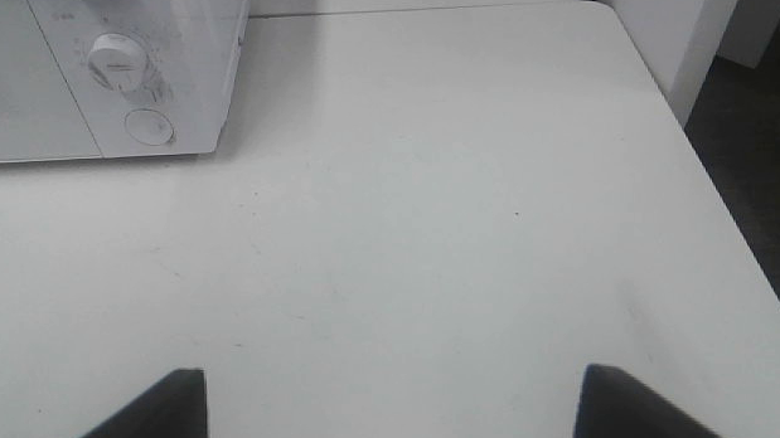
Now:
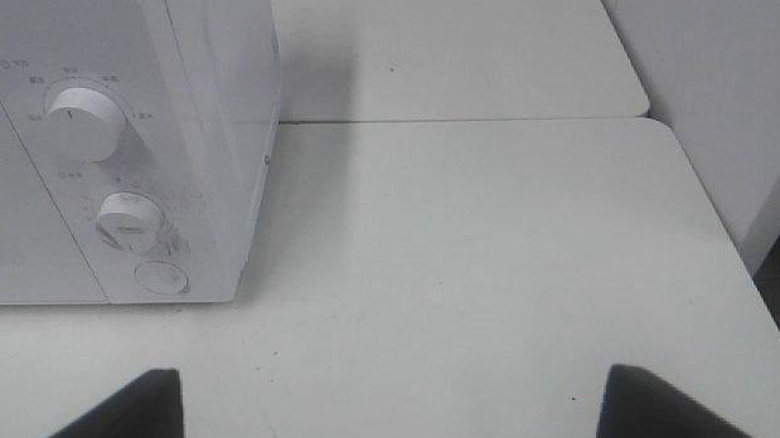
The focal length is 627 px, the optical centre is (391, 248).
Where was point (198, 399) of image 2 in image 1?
[189, 230]
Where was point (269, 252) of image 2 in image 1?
[246, 119]
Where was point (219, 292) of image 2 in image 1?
[202, 143]
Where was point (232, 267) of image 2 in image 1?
[212, 118]
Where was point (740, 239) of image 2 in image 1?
[669, 88]
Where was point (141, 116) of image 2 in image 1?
out of view
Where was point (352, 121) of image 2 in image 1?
[319, 13]
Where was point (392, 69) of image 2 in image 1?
out of view
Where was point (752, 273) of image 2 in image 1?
[683, 124]
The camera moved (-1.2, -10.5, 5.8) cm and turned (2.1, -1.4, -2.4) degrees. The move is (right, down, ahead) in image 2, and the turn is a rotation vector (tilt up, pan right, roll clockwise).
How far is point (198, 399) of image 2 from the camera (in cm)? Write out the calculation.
Same point in image 1: (189, 230)
Lens distortion: small
Corrected for the turn = (189, 230) rotated by (-2.1, 1.4, 2.4) degrees = (206, 245)
Parallax in y = 245 − 399 = -154 px
Pixels from centre = 245 − 248 = -3 px
Depth = (focal length × move down − pixels from centre × move ahead) / parallax = (627 × (-10.5) − (-3) × 5.8) / (-154) = (-6583.5 − (-17.4)) / (-154) = -6566.1 / (-154) = 42.6 cm
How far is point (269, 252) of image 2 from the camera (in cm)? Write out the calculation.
Same point in image 1: (246, 119)
Lens distortion: small
Corrected for the turn = (246, 119) rotated by (-2.1, 1.4, 2.4) degrees = (268, 138)
Parallax in y = 138 − 252 = -114 px
Pixels from centre = 138 − 248 = -110 px
Depth = (focal length × move down − pixels from centre × move ahead) / parallax = (627 × (-10.5) − (-110) × 5.8) / (-114) = (-6583.5 − (-638)) / (-114) = -5945.5 / (-114) = 52.2 cm
